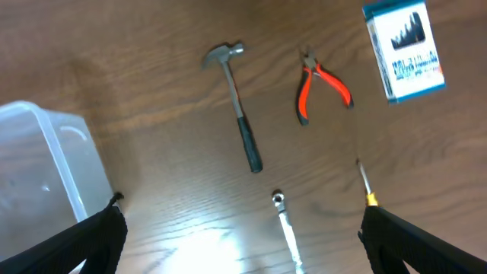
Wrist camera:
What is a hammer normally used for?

A hammer is normally used for driving nails and striking objects.

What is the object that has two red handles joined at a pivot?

It is a pair of pliers.

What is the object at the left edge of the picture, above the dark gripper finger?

It is a white, translucent plastic bin.

The blue-and-white box at x=402, y=49 is to the right of the end effector, true? Answer in JSON.

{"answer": true}

Would the hand remain short of the blue-and-white box at x=402, y=49 following a 0.44 m forward move along its axis? Answer in JSON.

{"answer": false}

